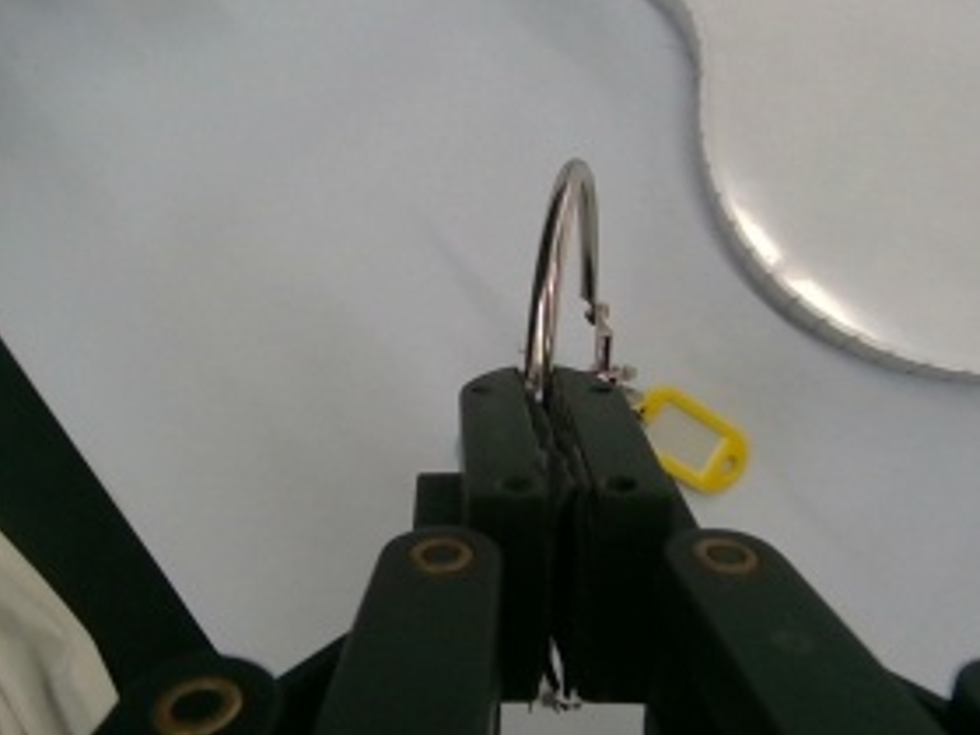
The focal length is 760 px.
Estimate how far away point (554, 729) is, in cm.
24.5
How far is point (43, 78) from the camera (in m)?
0.318
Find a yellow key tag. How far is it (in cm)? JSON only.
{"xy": [698, 439], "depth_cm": 24.1}
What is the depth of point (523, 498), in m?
0.080
